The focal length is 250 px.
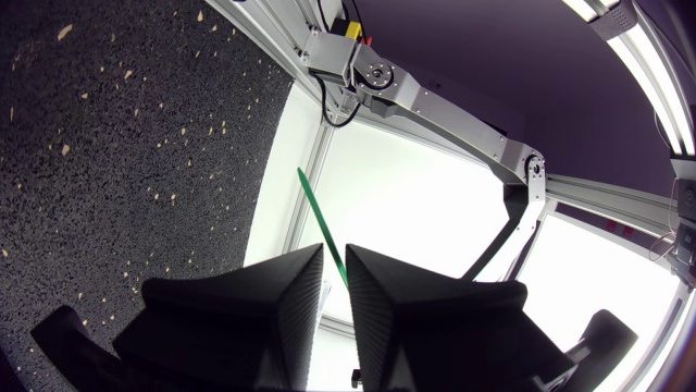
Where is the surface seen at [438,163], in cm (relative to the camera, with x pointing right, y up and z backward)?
(31.0, 6.1, -71.6)

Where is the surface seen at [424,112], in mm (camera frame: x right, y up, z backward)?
(117, 95, -309)

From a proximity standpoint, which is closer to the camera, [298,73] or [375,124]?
[298,73]

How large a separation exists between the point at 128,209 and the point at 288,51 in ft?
0.745

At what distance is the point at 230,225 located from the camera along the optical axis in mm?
313

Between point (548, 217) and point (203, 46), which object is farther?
point (548, 217)

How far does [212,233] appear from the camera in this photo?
10.58 inches

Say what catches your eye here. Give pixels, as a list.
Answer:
- tie [315, 208]

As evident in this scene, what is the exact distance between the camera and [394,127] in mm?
685

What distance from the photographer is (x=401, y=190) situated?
0.740m

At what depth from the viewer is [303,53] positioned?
0.287m

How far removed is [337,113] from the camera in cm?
67.9

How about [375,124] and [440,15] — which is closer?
[375,124]

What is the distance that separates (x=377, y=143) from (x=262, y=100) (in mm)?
492

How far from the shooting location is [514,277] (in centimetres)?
64.7

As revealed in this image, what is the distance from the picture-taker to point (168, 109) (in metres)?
0.143

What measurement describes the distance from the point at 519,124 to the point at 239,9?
2971mm
